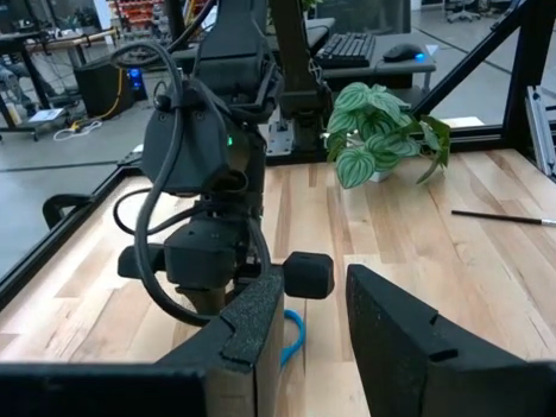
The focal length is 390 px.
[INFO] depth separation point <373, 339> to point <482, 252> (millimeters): 363
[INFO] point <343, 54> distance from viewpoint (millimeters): 1120
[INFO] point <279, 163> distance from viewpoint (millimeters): 728
